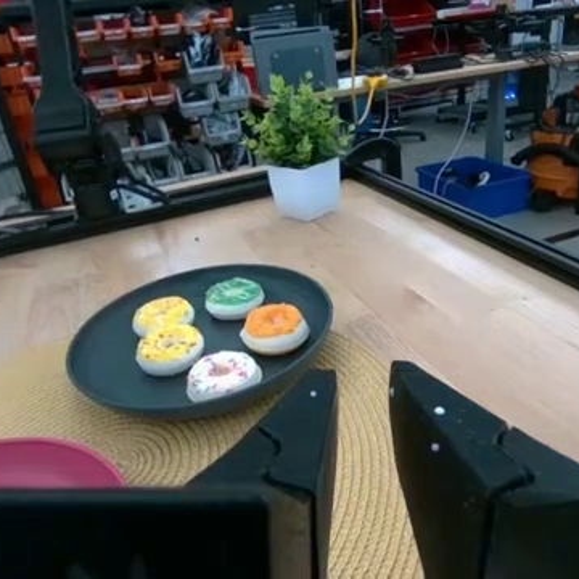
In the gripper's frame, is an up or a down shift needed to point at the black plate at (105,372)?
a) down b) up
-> a
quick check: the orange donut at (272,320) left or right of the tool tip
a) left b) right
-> a
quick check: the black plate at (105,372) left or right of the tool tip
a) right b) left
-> b
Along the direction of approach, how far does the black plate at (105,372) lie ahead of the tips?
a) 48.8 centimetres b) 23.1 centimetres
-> b
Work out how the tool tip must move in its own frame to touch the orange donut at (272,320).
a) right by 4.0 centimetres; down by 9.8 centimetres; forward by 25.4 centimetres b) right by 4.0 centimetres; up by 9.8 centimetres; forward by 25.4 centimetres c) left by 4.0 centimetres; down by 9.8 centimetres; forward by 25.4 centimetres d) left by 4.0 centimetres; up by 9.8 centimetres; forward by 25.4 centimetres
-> c
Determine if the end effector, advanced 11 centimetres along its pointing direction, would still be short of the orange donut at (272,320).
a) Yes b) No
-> a
